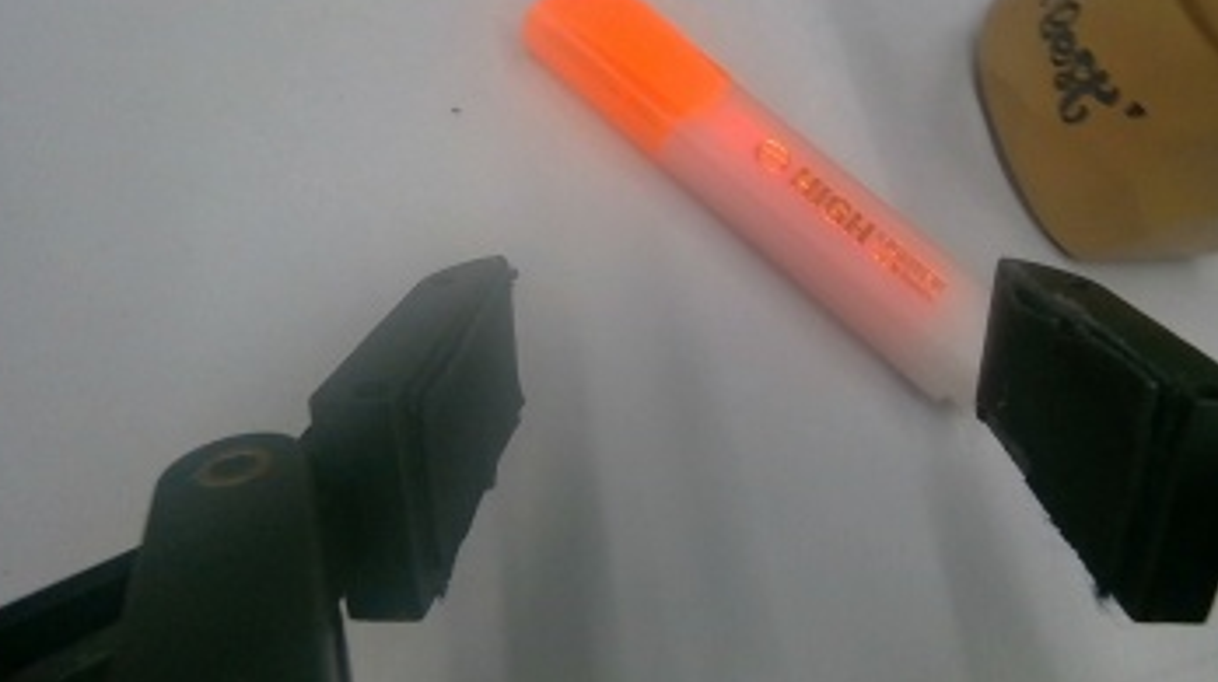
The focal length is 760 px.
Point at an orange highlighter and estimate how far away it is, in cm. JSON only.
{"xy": [827, 229], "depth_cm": 14.9}
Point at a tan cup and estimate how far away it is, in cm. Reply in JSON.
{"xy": [1205, 82], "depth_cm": 13.5}
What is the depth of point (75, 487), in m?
0.11
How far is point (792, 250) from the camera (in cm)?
15.0
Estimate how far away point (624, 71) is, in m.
0.15
